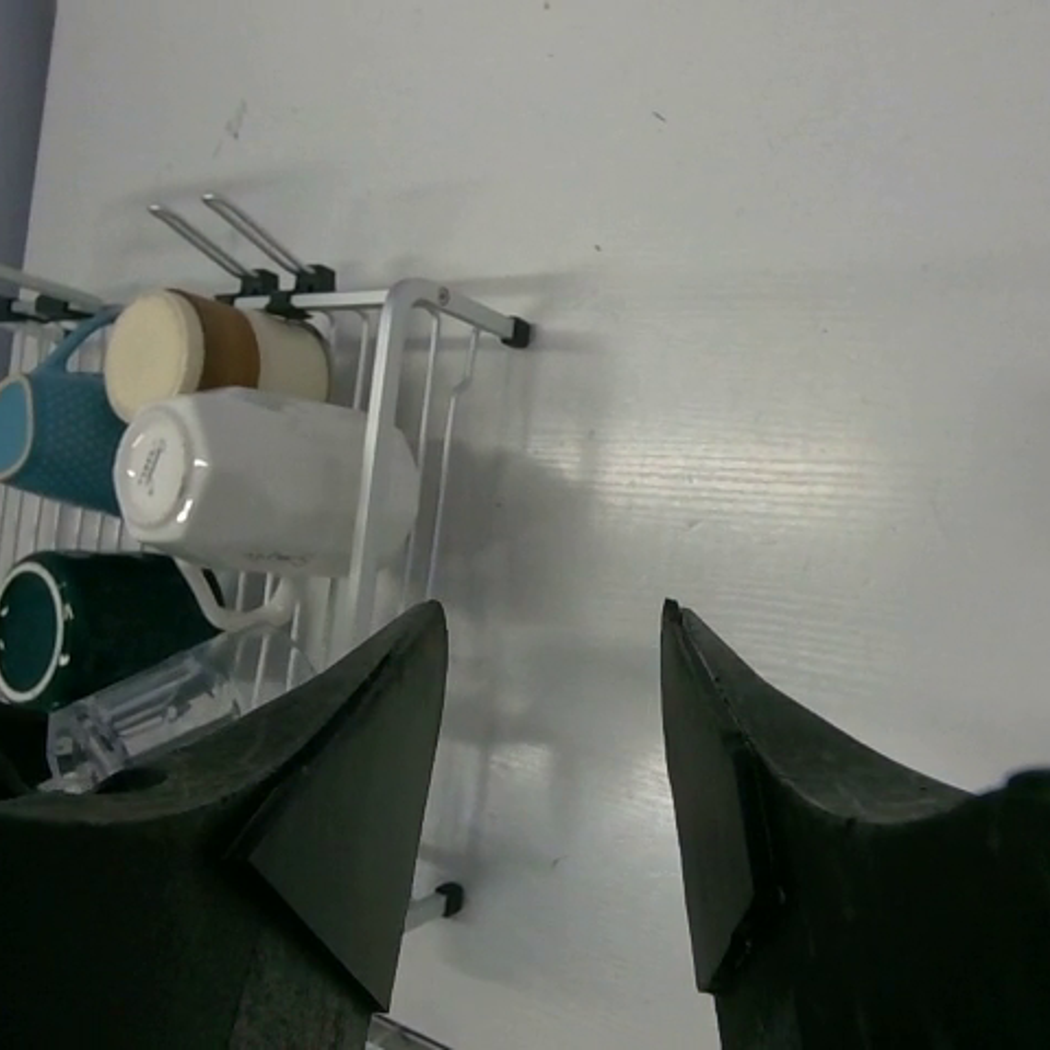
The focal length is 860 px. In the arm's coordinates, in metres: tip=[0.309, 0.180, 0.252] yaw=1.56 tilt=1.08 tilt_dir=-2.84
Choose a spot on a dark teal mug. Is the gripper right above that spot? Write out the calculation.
Dark teal mug: at (90, 624)
Spot straight below the gripper: (865, 624)
Gap right in the image ≈ -0.335 m
Gap up in the image ≈ 0.000 m
Image right, in the arm's axes = (cos(yaw), sin(yaw)) = (cos(1.56), sin(1.56)) = (0.011, 1.000)
Image up, in the arm's axes = (-sin(yaw), cos(yaw)) = (-1.000, 0.011)
Move = gap right × image right + gap up × image up = -0.335 × (0.011, 1.000) + 0.000 × (-1.000, 0.011) = (-0.004, -0.335) m
Target = tip + move = (0.309, 0.180) + (-0.004, -0.335) = (0.305, -0.155) m
Length of the move = √((-0.004)² + (-0.335)²) = 0.335 m
Lined up (within 0.02 m)? 0.335 ≥ 0.02, so no
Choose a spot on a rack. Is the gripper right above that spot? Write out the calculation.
Rack: at (383, 416)
Spot straight below the gripper: (865, 624)
Gap right in the image ≈ -0.174 m
Gap up in the image ≈ 0.089 m
Image right, in the arm's axes = (cos(yaw), sin(yaw)) = (cos(1.56), sin(1.56)) = (0.011, 1.000)
Image up, in the arm's axes = (-sin(yaw), cos(yaw)) = (-1.000, 0.011)
Move = gap right × image right + gap up × image up = -0.174 × (0.011, 1.000) + 0.089 × (-1.000, 0.011) = (-0.091, -0.173) m
Target = tip + move = (0.309, 0.180) + (-0.091, -0.173) = (0.218, 0.007) m
Length of the move = √((-0.091)² + (-0.173)²) = 0.195 m
Lined up (within 0.02 m)? 0.195 ≥ 0.02, so no
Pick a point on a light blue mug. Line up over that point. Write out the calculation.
Light blue mug: at (38, 427)
Spot straight below the gripper: (865, 624)
Gap right in the image ≈ -0.338 m
Gap up in the image ≈ 0.092 m
Image right, in the arm's axes = (cos(yaw), sin(yaw)) = (cos(1.56), sin(1.56)) = (0.011, 1.000)
Image up, in the arm's axes = (-sin(yaw), cos(yaw)) = (-1.000, 0.011)
Move = gap right × image right + gap up × image up = -0.338 × (0.011, 1.000) + 0.092 × (-1.000, 0.011) = (-0.096, -0.337) m
Target = tip + move = (0.309, 0.180) + (-0.096, -0.337) = (0.213, -0.157) m
Length of the move = √((-0.096)² + (-0.337)²) = 0.350 m
Lined up to begin with (within 0.02 m)? 0.350 ≥ 0.02, so no
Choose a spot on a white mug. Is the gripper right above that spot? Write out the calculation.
White mug: at (257, 482)
Spot straight below the gripper: (865, 624)
Gap right in the image ≈ -0.199 m
Gap up in the image ≈ 0.056 m
Image right, in the arm's axes = (cos(yaw), sin(yaw)) = (cos(1.56), sin(1.56)) = (0.011, 1.000)
Image up, in the arm's axes = (-sin(yaw), cos(yaw)) = (-1.000, 0.011)
Move = gap right × image right + gap up × image up = -0.199 × (0.011, 1.000) + 0.056 × (-1.000, 0.011) = (-0.058, -0.198) m
Target = tip + move = (0.309, 0.180) + (-0.058, -0.198) = (0.251, -0.018) m
Length of the move = √((-0.058)² + (-0.198)²) = 0.206 m
Lined up (within 0.02 m)? 0.206 ≥ 0.02, so no
